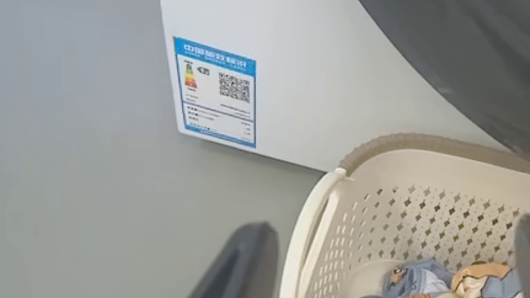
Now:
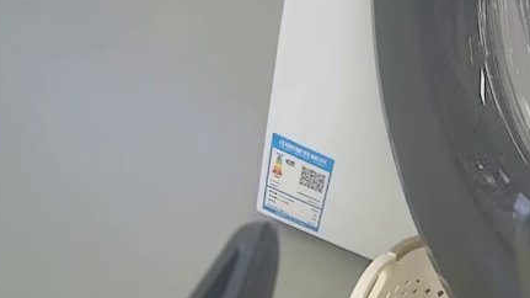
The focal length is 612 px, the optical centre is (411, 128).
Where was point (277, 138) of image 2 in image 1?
[180, 43]
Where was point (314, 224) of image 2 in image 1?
[249, 140]
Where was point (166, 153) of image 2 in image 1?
[65, 78]
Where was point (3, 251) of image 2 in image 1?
out of view
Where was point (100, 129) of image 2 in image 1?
out of view
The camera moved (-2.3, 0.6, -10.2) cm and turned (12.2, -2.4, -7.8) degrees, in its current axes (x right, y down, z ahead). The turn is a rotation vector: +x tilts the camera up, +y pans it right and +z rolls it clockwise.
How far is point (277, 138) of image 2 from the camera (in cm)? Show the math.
In image 1: (180, 43)
Lens distortion: small
Corrected for the turn = (180, 43) rotated by (-12.2, 2.4, 7.8) degrees = (216, 146)
Disparity in x = 216 - 277 = -61 px
Pixels from centre = 216 - 411 = -195 px
Depth = (focal length * move right - pixels from centre * move ahead) / disparity = (612 * (-2.3) - (-195) * (-10.2)) / (-61) = (-1407.6 - 1989) / (-61) = -3396.6 / (-61) = 55.7 cm
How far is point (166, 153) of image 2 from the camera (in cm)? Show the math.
In image 1: (65, 78)
Lens distortion: small
Corrected for the turn = (65, 78) rotated by (-12.2, 2.4, 7.8) degrees = (100, 164)
Disparity in x = 100 - 166 = -66 px
Pixels from centre = 100 - 411 = -311 px
Depth = (focal length * move right - pixels from centre * move ahead) / disparity = (612 * (-2.3) - (-311) * (-10.2)) / (-66) = (-1407.6 - 3172.2) / (-66) = -4579.8 / (-66) = 69.4 cm
